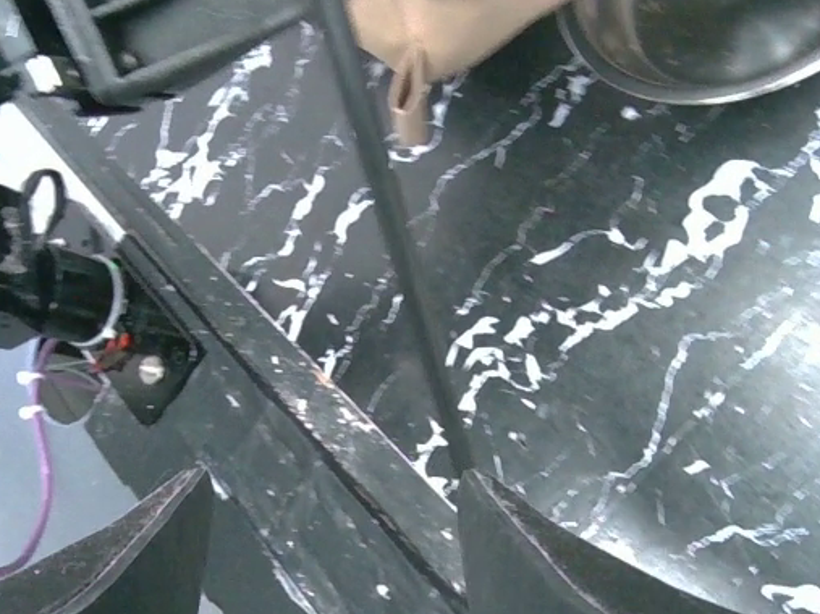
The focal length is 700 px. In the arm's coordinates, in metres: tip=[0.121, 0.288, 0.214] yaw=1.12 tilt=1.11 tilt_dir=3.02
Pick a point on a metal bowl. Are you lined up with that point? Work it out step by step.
Metal bowl: at (709, 37)
Going straight down, the gripper lands at: (581, 493)
Gap right in the image ~ 0.067 m
Gap up in the image ~ 0.198 m
Image right, in the arm's axes = (cos(yaw), sin(yaw)) = (cos(1.12), sin(1.12)) = (0.436, 0.900)
Image up, in the arm's axes = (-sin(yaw), cos(yaw)) = (-0.900, 0.436)
Move = gap right * image right + gap up * image up = 0.067 * (0.436, 0.900) + 0.198 * (-0.900, 0.436) = (-0.149, 0.147) m
New position = tip + move = (0.121, 0.288) + (-0.149, 0.147) = (-0.028, 0.435) m
Length of the move = sqrt((-0.149)**2 + 0.147**2) = 0.209 m
Lined up (within 0.02 m)? 0.209 >= 0.02, so no
